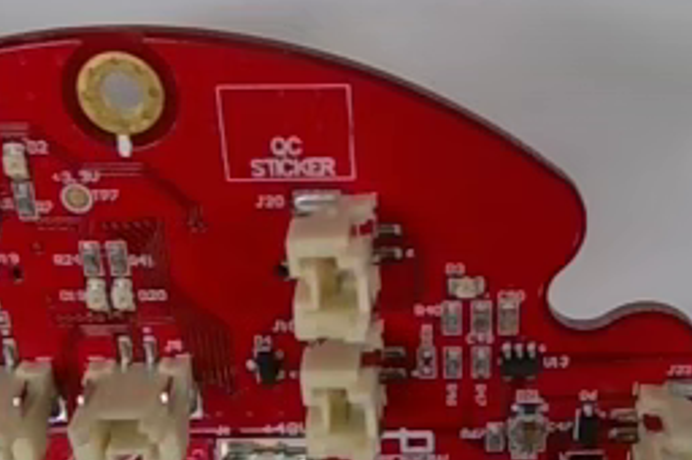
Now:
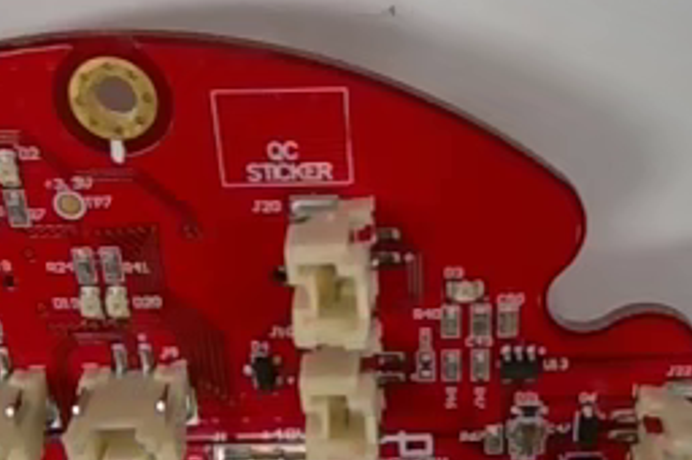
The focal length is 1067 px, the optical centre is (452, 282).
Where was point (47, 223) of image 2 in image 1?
moved
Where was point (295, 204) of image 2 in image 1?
moved
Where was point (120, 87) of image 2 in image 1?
moved
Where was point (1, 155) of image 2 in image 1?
moved
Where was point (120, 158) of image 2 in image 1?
moved
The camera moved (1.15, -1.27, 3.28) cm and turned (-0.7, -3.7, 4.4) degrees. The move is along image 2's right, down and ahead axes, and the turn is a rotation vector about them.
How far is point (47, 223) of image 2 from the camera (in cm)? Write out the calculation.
Match in image 1: it moved, so can't triangulate
Depth ≈ 7.9 cm
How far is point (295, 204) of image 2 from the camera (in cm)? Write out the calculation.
Match in image 1: it moved, so can't triangulate
Depth ≈ 8.0 cm
